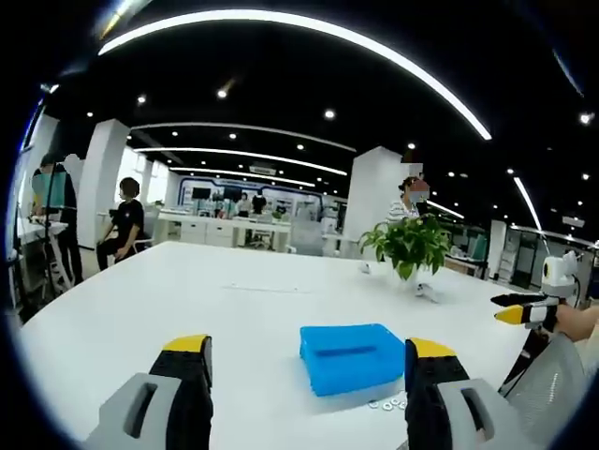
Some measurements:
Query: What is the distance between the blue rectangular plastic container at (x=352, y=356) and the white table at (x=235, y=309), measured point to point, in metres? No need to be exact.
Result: 0.3 metres.
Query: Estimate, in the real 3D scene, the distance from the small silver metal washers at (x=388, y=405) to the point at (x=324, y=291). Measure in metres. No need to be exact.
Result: 0.5 metres.
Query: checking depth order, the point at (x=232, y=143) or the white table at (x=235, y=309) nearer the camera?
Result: The white table at (x=235, y=309).
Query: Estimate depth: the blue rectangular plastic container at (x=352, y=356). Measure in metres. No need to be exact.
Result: 0.3 metres.
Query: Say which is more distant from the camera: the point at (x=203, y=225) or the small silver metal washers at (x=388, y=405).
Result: The point at (x=203, y=225).
